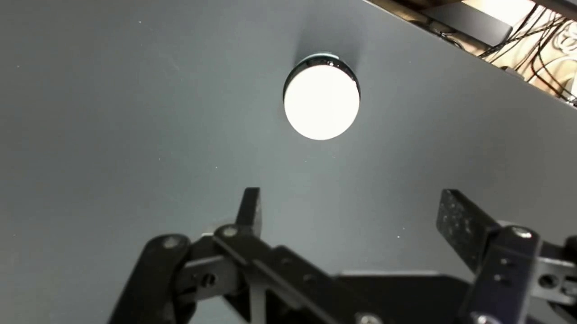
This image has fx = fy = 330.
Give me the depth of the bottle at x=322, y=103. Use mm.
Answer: 245 mm
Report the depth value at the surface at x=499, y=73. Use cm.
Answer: 33.2 cm
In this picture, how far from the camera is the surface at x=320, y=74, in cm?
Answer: 23.9 cm
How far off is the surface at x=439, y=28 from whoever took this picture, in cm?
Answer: 105.3 cm
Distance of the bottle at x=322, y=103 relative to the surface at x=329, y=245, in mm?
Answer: 234 mm
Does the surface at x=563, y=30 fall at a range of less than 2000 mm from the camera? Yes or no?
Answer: Yes
